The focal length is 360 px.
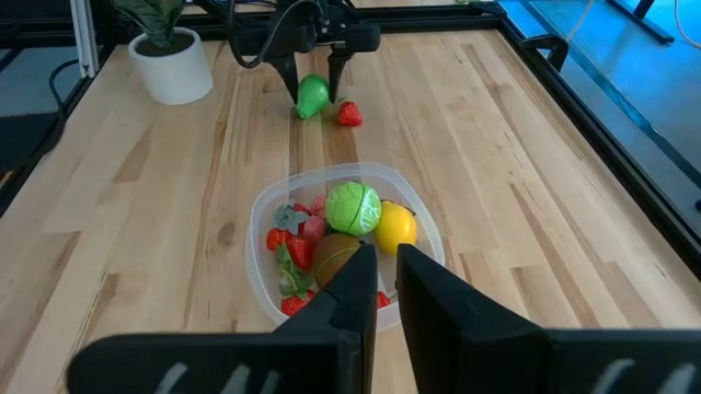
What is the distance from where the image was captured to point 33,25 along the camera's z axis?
695 millimetres

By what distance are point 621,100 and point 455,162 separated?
8.904 feet

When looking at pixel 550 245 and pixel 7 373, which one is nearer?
pixel 7 373

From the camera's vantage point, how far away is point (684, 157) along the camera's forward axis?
6.843 ft

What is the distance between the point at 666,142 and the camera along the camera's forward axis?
217.2cm

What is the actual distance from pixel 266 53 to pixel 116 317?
31.8 cm

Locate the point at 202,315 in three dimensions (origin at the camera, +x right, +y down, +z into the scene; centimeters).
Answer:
(-14.3, 11.0, 33.2)

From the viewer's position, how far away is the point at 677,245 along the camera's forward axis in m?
0.386

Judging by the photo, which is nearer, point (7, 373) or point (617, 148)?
point (7, 373)

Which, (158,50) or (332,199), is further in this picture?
(158,50)

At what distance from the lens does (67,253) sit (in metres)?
0.376

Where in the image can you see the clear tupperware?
(263, 201)

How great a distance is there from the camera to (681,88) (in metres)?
2.546

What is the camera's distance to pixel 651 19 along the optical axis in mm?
3190

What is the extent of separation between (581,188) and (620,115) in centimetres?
248.1

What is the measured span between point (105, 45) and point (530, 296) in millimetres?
839

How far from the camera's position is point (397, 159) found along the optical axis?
47.7 cm

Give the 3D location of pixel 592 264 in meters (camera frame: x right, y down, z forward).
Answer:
(0.252, 0.069, 0.372)
